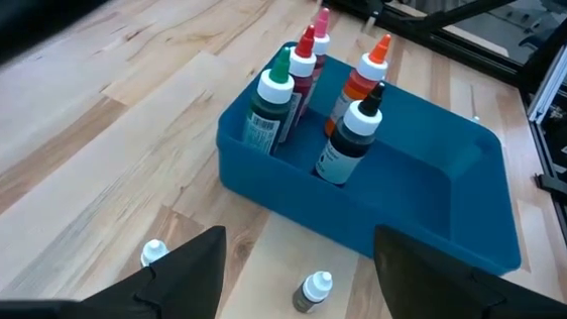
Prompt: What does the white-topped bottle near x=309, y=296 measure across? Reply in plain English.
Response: The white-topped bottle near x=309, y=296 has a width of 0.8 in.

